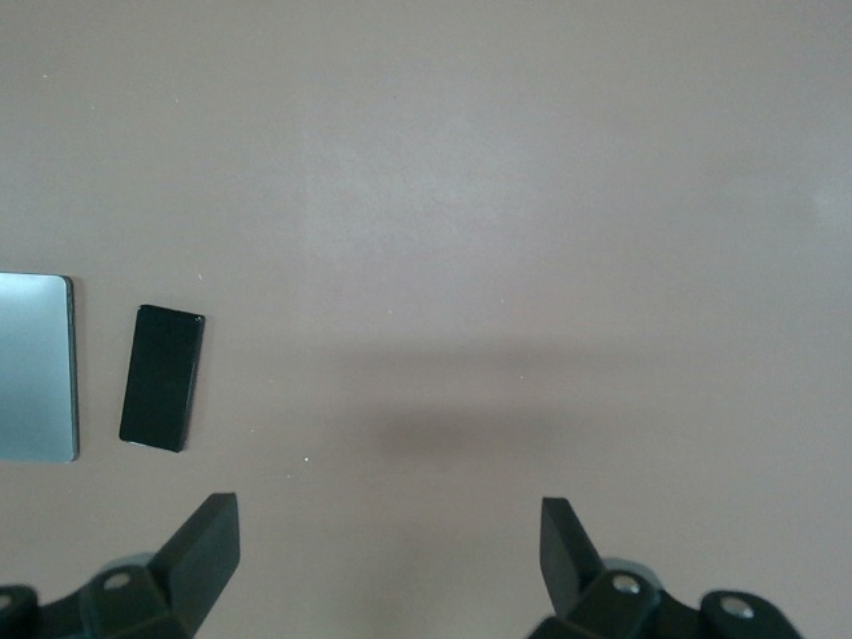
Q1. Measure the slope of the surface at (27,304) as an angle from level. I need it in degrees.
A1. 1

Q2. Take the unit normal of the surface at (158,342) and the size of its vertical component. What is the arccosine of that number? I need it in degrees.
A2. 1

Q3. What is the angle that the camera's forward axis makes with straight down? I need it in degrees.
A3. 6

